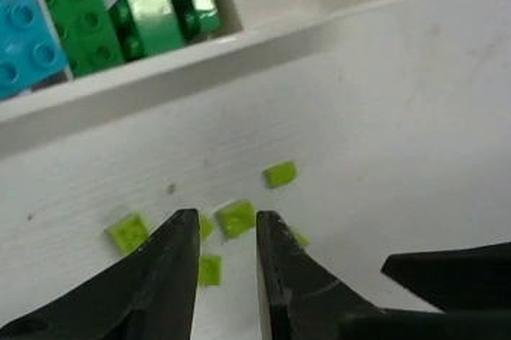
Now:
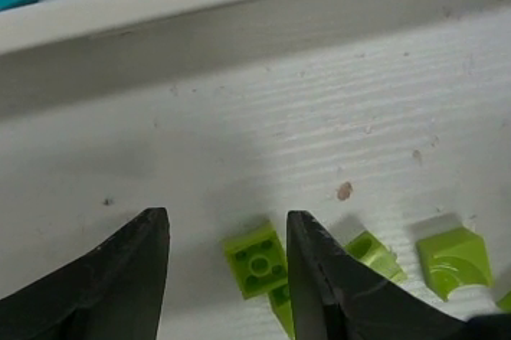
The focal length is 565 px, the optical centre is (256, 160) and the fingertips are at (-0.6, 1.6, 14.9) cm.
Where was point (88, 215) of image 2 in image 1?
[19, 227]
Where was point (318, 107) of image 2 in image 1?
[149, 143]
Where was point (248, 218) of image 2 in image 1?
[118, 213]
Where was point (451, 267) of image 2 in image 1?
[236, 220]
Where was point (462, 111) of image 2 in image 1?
[225, 136]
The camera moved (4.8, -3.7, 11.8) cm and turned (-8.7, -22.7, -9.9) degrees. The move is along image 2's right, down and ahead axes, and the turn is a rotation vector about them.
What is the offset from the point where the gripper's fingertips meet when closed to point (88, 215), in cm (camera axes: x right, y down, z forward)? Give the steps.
Match in image 1: (19, 227)
Lens distortion: small
Corrected for the turn = (19, 227) rotated by (8.7, 22.7, 9.9) degrees = (255, 119)
Disparity in x = 255 − 88 = 167 px
Pixels from centre = 255 − 256 = -1 px
Depth = (focal length × move right − pixels from centre × move ahead) / disparity = (565 × 4.8 − (-1) × 11.8) / 167 = (2712 − (-11.8)) / 167 = 2723.8 / 167 = 16.3 cm
Right of the camera = (x − centre x) × depth / focal length = (88 − 256) × 16.3 / 565 = -4.8 cm
Down from the camera = (y − centre y) × depth / focal length = (215 − 160) × 16.3 / 565 = 1.6 cm
From the fingertips = (right, down, depth) − fingertips = (-4.8, 1.6, 16.3) − (-0.6, 1.6, 14.9) = (-4.2, 0.0, 1.4) cm
If I closed now, would that point be between the fingertips? maybe
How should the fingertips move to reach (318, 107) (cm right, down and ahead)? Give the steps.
Match in image 1: (149, 143)
Lens distortion: small
Corrected for the turn = (149, 143) rotated by (8.7, 22.7, 9.9) degrees = (388, 56)
Disparity in x = 388 − 318 = 70 px
Pixels from centre = 388 − 256 = 132 px
Depth = (focal length × move right − pixels from centre × move ahead) / disparity = (565 × 4.8 − 132 × 11.8) / 70 = (2712 − 1557.6) / 70 = 1154.4 / 70 = 16.5 cm
Right of the camera = (x − centre x) × depth / focal length = (318 − 256) × 16.5 / 565 = 1.8 cm
Down from the camera = (y − centre y) × depth / focal length = (107 − 160) × 16.5 / 565 = -1.5 cm
From the fingertips = (right, down, depth) − fingertips = (1.8, -1.5, 16.5) − (-0.6, 1.6, 14.9) = (2.4, -3.1, 1.6) cm
If I closed now, would that point be between the fingertips? no
